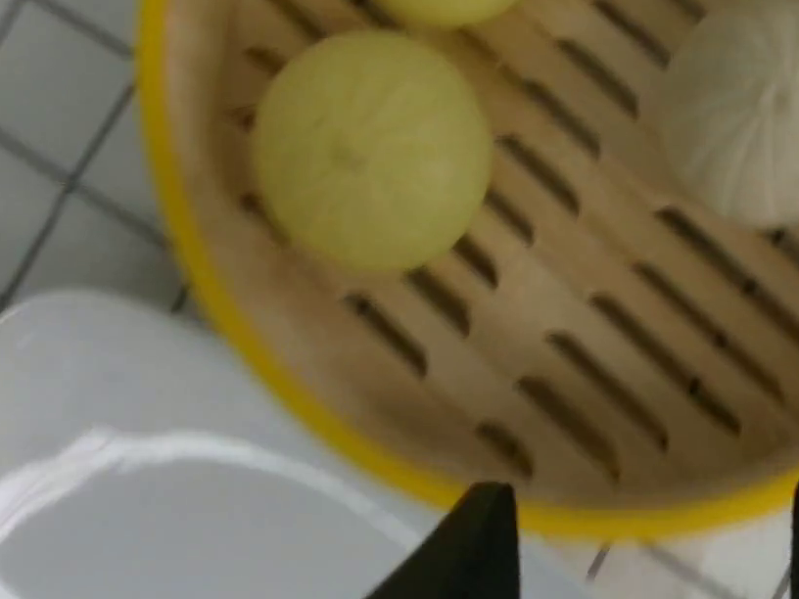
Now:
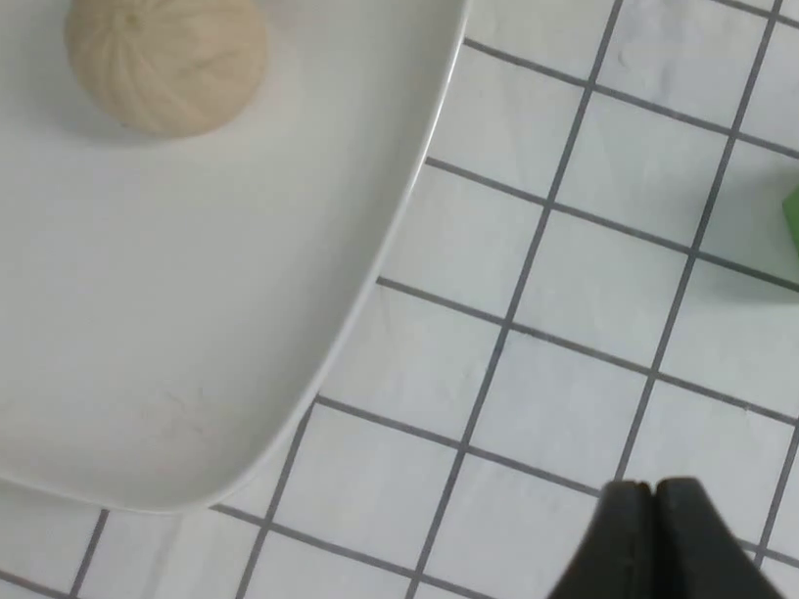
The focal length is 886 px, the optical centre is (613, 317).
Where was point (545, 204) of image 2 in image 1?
out of view
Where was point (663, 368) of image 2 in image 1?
out of view
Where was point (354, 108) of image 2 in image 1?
out of view
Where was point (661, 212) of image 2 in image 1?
out of view
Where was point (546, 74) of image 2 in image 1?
out of view
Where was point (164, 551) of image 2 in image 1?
out of view
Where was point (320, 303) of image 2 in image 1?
out of view
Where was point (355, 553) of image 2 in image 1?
out of view
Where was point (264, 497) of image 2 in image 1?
out of view
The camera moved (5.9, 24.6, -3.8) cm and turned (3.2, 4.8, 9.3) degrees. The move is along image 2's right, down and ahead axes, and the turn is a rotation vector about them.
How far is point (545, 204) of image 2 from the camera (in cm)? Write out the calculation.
Match in image 1: out of view, so can't triangulate
Estimated depth ≈ 28.5 cm
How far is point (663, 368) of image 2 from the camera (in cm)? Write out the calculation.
Match in image 1: out of view, so can't triangulate
Estimated depth ≈ 28.0 cm
